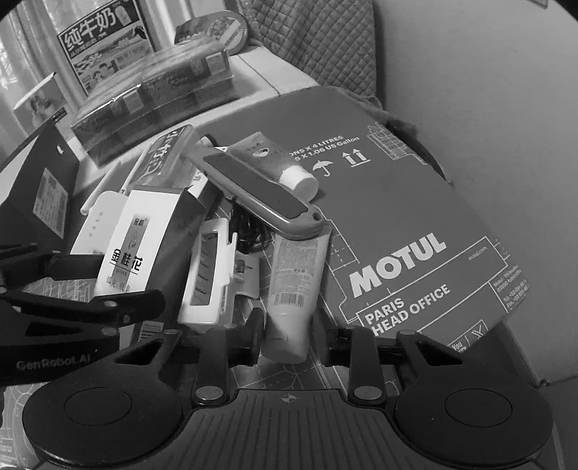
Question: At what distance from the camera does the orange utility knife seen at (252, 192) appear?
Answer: Approximately 8.3 inches

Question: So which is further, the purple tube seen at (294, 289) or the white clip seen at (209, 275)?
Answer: The white clip

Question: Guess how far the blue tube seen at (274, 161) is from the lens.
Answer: Approximately 10.0 inches

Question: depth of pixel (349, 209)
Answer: Approximately 9.1 inches

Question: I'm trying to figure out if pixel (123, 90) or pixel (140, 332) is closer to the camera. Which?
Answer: Pixel (140, 332)

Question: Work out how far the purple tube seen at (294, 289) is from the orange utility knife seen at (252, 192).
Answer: Approximately 3.6 inches

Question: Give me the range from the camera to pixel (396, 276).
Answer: Approximately 7.5 inches

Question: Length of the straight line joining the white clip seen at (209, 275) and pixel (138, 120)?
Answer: Approximately 12.1 inches

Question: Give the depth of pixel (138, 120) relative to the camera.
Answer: Approximately 12.9 inches

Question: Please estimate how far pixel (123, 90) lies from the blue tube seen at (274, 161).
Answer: Approximately 10.8 inches

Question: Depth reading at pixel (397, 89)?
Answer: Approximately 30.7 inches

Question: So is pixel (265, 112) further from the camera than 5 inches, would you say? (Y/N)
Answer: Y

